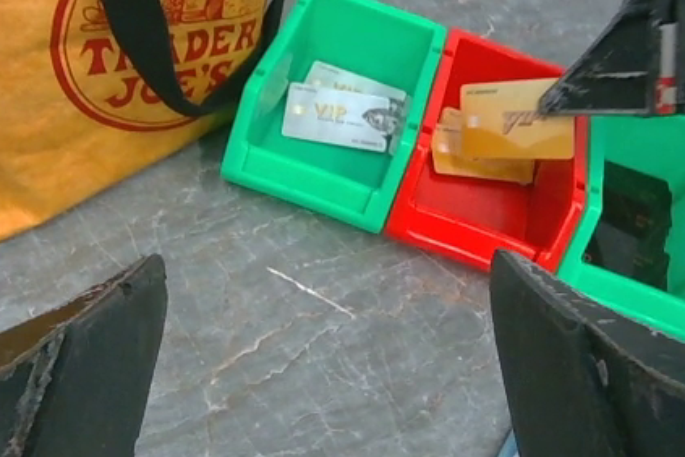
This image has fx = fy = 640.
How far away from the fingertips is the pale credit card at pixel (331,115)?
38.4 cm
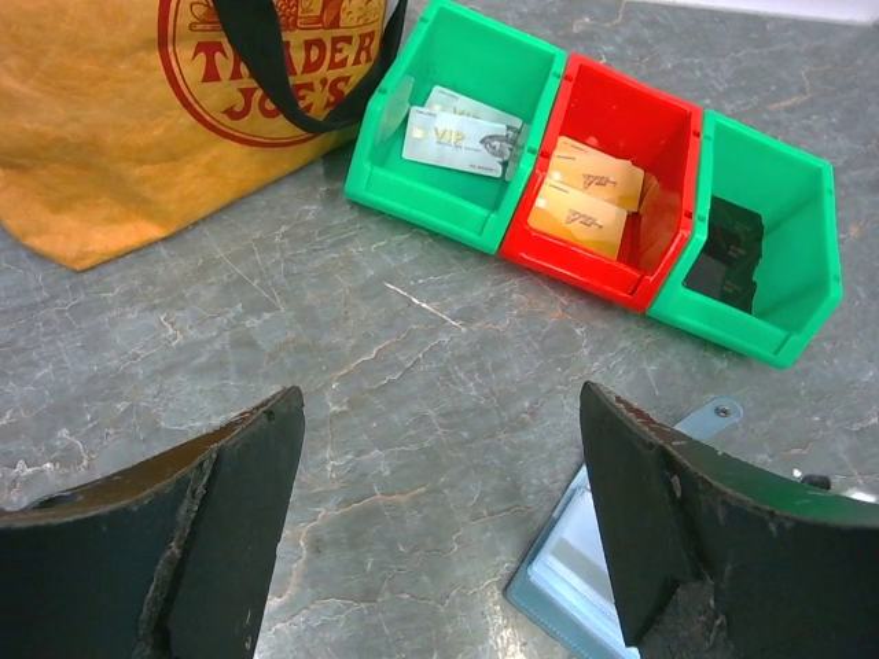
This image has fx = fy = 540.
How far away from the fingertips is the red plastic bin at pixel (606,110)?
39.9 cm
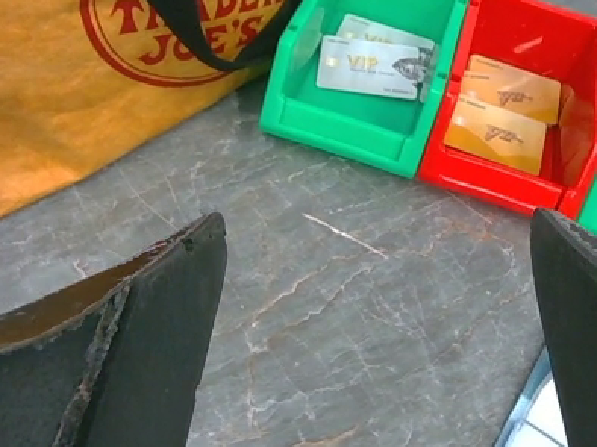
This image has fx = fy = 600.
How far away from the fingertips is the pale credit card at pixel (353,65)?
37.5 cm
